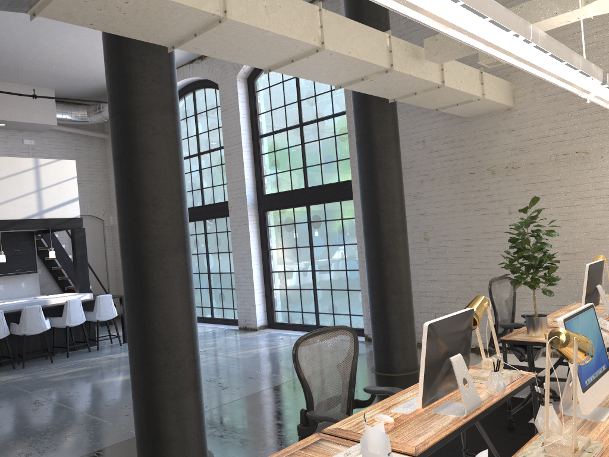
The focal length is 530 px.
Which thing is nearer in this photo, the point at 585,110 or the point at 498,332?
the point at 498,332

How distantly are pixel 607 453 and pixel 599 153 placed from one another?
180 inches

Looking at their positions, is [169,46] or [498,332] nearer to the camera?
[169,46]

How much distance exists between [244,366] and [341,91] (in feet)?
15.0

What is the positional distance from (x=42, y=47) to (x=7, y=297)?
17.3ft

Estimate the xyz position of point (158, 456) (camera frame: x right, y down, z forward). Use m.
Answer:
(-1.06, 1.59, 3.81)

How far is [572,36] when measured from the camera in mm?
5866

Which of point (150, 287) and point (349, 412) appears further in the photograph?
point (150, 287)

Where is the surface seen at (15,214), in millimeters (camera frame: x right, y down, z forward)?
(-5100, -390, 9295)

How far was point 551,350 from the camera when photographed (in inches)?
244

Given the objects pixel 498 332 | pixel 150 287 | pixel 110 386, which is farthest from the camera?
pixel 110 386

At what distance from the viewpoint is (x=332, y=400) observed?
3.31 m

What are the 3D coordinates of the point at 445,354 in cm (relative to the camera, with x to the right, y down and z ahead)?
(68, 58, 257)

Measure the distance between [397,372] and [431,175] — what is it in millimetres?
2707

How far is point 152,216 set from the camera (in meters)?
3.82

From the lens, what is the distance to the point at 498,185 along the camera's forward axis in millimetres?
6533

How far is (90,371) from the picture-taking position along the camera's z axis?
24.9 ft

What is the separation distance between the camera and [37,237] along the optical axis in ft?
38.5

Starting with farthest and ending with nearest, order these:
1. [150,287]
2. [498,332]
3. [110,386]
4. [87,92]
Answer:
[87,92] > [110,386] > [498,332] > [150,287]

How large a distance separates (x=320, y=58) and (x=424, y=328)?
7.87 ft

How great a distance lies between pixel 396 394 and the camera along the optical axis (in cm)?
298

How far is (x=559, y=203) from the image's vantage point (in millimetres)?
6057

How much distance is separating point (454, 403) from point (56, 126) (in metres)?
12.1
